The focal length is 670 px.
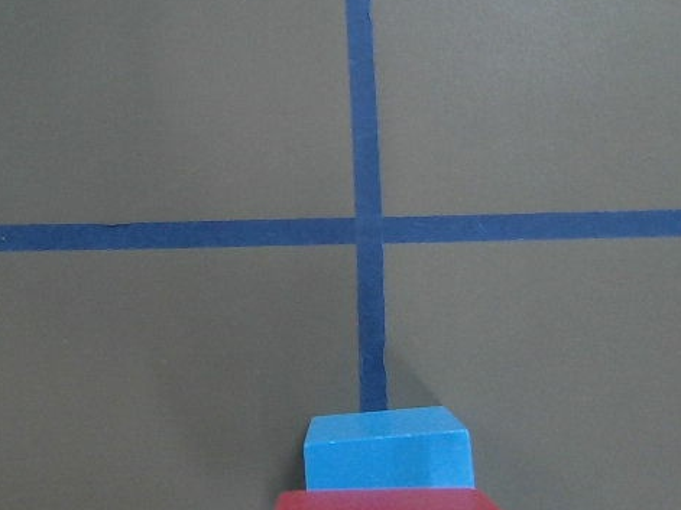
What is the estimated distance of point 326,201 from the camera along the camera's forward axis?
251 millimetres

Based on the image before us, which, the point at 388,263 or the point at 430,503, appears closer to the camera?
the point at 430,503

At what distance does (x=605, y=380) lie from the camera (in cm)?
24.5

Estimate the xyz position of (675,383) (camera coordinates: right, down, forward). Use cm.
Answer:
(12.1, 4.6, 24.5)

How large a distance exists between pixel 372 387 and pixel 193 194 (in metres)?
0.098

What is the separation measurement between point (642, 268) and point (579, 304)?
27mm

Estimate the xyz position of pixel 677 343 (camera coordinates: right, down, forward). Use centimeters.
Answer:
(12.2, 3.2, 24.6)

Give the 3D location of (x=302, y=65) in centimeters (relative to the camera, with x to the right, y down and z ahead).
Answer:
(-1.4, -7.3, 25.4)

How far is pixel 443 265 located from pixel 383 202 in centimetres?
3.2

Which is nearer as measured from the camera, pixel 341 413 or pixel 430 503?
pixel 430 503

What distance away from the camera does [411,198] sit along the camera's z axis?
0.821 ft

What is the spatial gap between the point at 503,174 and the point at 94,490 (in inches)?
7.44

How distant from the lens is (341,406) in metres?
0.246

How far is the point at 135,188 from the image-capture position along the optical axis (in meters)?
0.252

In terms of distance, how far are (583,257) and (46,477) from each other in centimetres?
21.1

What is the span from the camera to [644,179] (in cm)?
24.9

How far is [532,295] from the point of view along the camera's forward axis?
0.812 ft

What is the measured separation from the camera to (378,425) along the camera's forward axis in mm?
219

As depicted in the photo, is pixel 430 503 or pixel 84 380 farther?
pixel 84 380

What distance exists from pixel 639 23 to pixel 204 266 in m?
0.189

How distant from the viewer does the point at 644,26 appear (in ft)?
0.829
